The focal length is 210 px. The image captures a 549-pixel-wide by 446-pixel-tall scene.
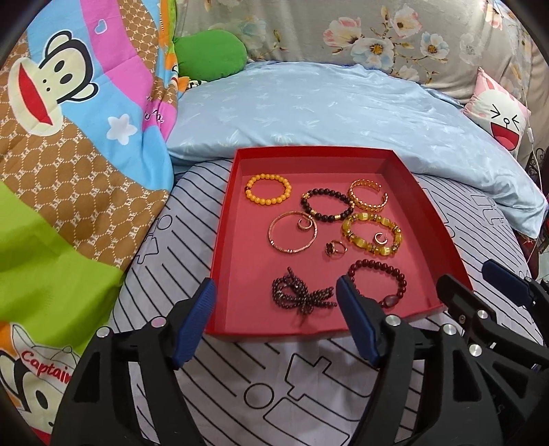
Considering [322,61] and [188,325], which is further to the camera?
[322,61]

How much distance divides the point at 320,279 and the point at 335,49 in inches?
40.61

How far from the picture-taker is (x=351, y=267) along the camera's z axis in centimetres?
20.4

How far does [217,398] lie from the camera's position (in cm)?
13.0

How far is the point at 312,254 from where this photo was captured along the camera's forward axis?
224 millimetres

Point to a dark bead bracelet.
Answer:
(326, 205)

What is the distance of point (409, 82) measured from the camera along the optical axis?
0.696m

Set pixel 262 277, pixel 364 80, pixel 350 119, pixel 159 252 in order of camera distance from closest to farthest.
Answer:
1. pixel 262 277
2. pixel 159 252
3. pixel 350 119
4. pixel 364 80

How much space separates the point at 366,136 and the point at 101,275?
1.480 feet

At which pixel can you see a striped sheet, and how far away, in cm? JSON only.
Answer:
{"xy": [308, 387], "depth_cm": 13.6}

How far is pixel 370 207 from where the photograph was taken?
25.4cm

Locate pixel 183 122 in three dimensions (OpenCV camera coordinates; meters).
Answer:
(-0.192, -0.212, 0.380)

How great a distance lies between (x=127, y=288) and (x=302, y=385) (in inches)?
8.42

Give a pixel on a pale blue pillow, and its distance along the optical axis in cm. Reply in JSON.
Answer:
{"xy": [343, 106], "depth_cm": 42.4}

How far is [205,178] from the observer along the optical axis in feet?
1.038

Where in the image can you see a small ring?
[335,247]

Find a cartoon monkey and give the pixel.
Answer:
[53, 90]

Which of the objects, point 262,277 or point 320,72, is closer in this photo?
point 262,277

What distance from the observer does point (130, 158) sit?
0.893 ft

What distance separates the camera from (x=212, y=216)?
0.265 m

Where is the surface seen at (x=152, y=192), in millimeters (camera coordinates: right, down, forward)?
(-189, -47, 286)

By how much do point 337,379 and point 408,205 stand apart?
0.755ft

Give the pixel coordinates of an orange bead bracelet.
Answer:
(268, 189)
